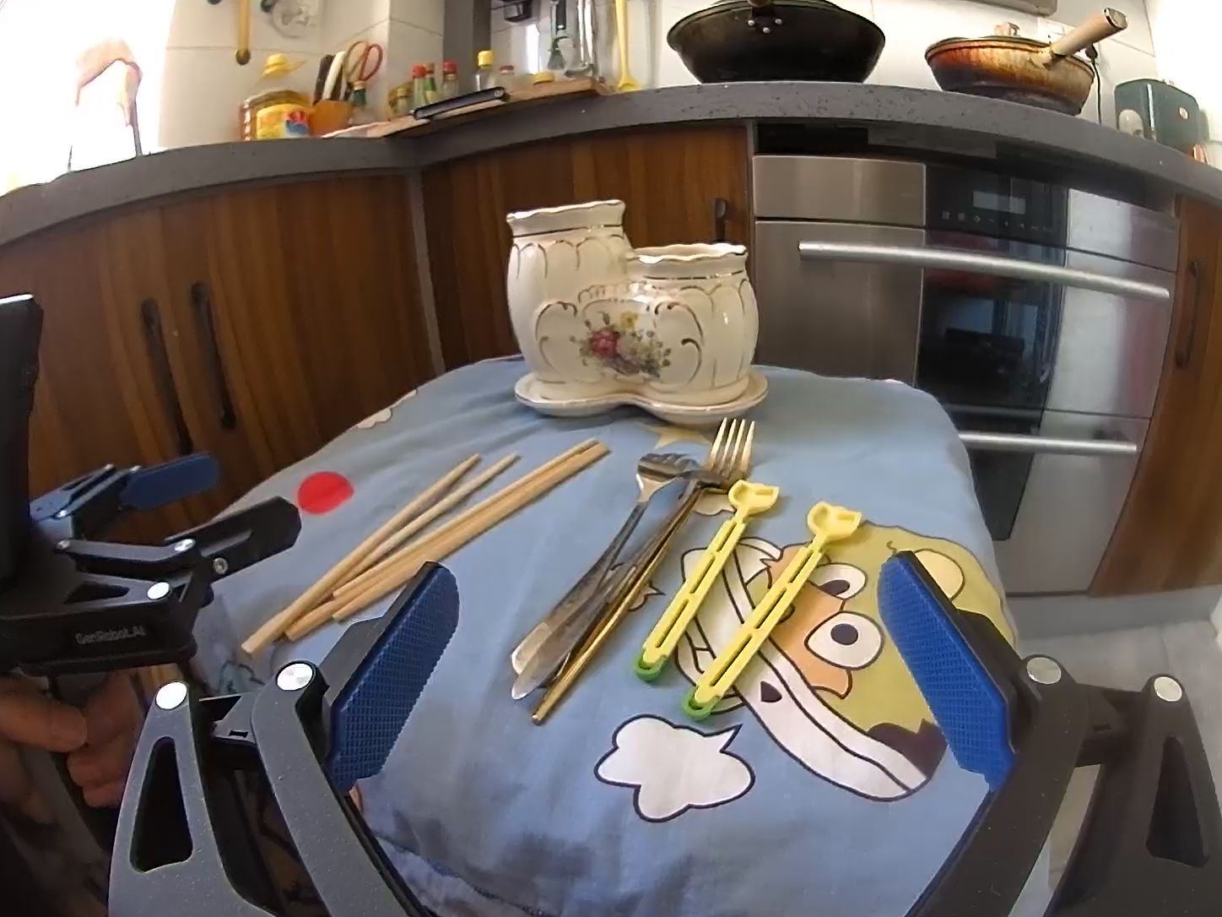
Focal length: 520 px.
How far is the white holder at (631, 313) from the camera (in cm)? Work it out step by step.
Real span: about 16.6 cm
Edge pixels: (509, 311), (757, 311)
Span in the image = 757 - 509 = 248 px
Depth = focal length * real span / span in the image = 520 * 16.6 / 248 = 34.8 cm
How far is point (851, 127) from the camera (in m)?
0.537
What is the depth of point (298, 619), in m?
0.172
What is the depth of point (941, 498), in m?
0.250
